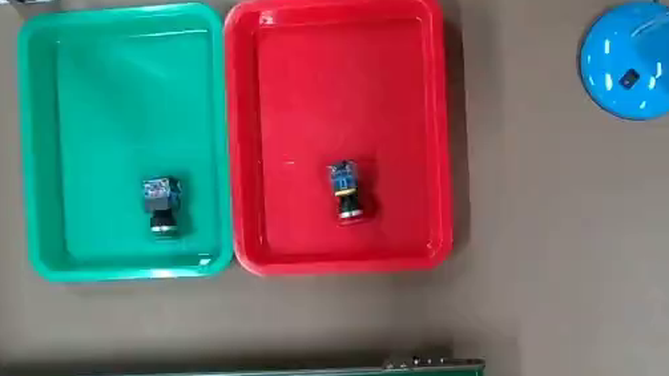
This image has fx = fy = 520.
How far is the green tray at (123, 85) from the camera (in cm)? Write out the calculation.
Real span ≈ 32.9 cm
Edge pixels: (118, 9), (131, 277)
Span in the image = √((131 − 118)² + (277 − 9)²) = 268 px
Depth = focal length × real span ÷ span in the image = 520 × 32.9 ÷ 268 = 63.8 cm
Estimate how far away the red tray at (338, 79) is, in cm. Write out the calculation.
Real span ≈ 25.7 cm
Edge pixels: (231, 138), (446, 128)
Span in the image = √((446 − 231)² + (138 − 128)²) = 215 px
Depth = focal length × real span ÷ span in the image = 520 × 25.7 ÷ 215 = 62.2 cm
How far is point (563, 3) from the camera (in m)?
0.621
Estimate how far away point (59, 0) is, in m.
0.659
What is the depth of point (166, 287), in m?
0.657
